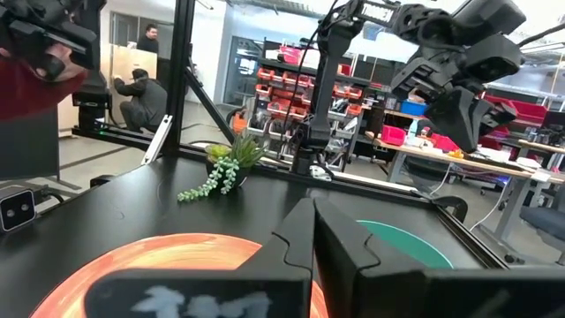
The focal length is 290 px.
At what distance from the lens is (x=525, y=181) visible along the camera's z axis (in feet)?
8.868

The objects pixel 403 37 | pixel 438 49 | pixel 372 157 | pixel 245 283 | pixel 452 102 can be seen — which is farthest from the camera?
pixel 372 157

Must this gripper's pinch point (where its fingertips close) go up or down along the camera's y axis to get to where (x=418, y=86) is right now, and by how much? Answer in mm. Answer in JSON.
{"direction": "up", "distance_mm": 117}

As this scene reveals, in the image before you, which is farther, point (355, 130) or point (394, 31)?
point (355, 130)

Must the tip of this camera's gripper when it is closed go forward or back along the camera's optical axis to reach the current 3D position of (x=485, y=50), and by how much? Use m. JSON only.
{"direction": "forward", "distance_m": 0.248}

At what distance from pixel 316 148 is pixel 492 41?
45.7 cm

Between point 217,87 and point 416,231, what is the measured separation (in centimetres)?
478.1

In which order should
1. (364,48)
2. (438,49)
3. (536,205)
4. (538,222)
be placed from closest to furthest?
1. (438,49)
2. (538,222)
3. (536,205)
4. (364,48)

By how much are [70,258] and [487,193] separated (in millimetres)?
5287

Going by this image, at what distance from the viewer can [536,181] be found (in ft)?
8.765

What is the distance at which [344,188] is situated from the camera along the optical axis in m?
0.767

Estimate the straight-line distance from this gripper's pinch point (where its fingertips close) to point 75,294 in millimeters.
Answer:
279

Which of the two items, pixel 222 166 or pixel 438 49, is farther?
pixel 222 166

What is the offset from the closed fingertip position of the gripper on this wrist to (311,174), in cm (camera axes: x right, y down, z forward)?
(6.4, 2.0, 66.4)

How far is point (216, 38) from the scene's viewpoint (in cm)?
480.7

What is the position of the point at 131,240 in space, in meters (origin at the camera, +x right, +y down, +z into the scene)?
(-0.209, 0.111, 0.392)

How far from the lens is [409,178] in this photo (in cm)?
295.4

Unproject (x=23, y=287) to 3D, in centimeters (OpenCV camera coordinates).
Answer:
(-26.3, 12.9, 28.7)

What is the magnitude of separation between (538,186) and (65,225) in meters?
3.534

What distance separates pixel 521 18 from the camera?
1.204ft

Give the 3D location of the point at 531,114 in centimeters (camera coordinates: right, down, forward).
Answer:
(360.5, -66.3, 411.3)

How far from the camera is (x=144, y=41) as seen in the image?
164.02 inches

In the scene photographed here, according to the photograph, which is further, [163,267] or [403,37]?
[403,37]

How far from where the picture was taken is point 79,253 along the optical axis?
34.6 centimetres

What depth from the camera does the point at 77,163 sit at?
265.6cm

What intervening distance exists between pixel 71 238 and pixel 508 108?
24.60 inches

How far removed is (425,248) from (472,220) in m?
3.405
